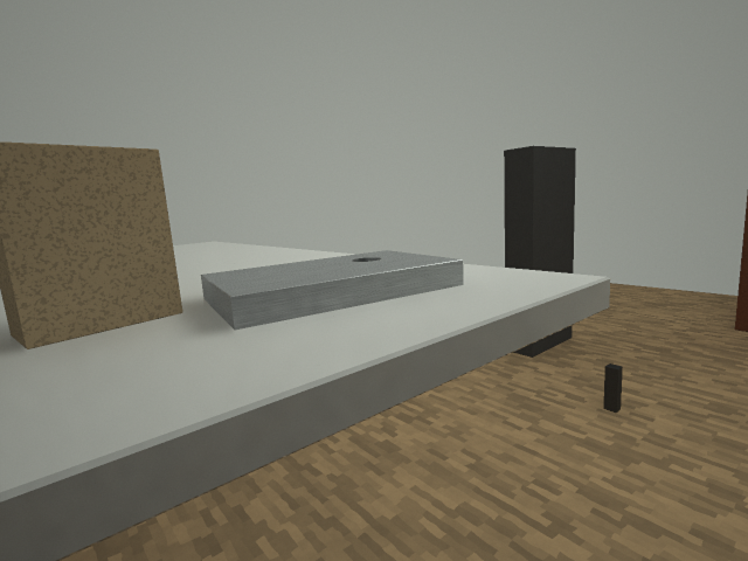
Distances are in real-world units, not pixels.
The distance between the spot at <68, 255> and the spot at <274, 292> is 0.137m.
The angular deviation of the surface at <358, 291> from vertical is 0°.
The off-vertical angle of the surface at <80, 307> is 0°.
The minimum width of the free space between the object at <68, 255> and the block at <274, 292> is 0.023m.
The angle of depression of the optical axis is 10°.
